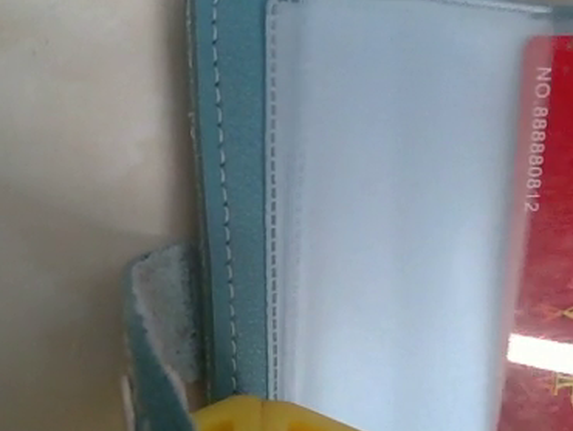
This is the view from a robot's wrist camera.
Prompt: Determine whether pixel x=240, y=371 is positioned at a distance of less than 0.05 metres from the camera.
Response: no

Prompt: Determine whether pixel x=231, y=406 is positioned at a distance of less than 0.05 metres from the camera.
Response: no

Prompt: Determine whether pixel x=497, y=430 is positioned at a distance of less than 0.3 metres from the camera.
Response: yes

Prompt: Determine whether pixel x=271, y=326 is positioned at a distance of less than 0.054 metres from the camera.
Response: no

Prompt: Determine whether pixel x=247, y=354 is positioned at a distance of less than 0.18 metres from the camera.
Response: yes

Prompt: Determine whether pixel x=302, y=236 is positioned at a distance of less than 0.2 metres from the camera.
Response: yes

